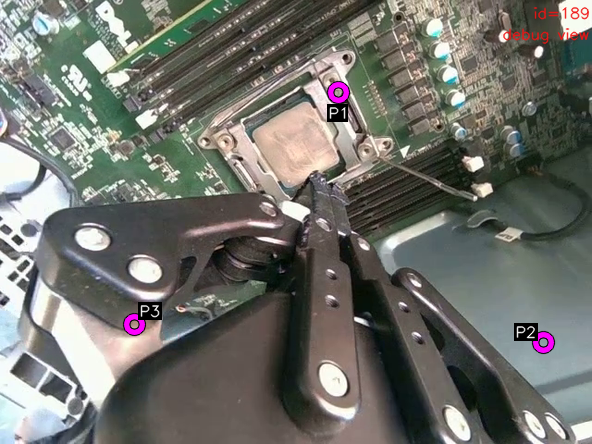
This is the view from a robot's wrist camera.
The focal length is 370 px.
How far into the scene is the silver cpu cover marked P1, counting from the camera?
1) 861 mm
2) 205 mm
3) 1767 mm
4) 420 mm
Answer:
2)
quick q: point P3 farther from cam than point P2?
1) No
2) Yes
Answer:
1)
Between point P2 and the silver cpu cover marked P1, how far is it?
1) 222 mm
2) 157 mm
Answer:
2)
